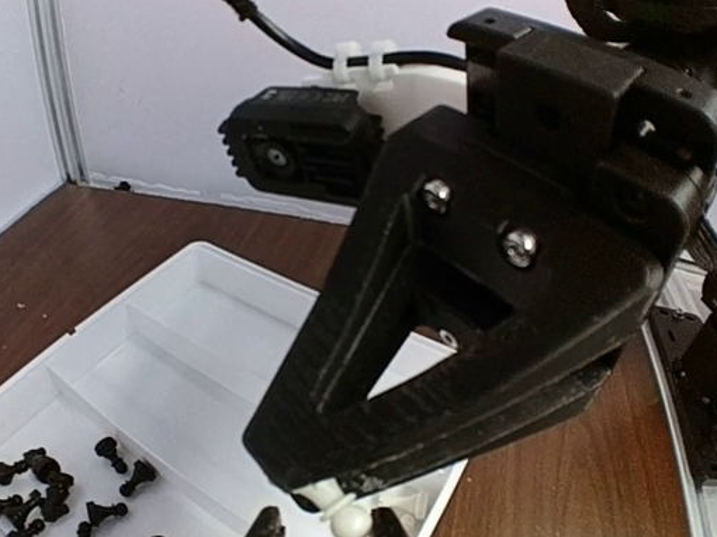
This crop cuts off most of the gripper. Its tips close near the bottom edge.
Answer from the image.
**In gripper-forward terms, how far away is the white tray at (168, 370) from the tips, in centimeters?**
~21.1 cm

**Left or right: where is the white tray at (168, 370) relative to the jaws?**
left

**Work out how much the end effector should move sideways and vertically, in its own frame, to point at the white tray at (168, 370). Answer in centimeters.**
left by 11.7 cm, down by 10.9 cm

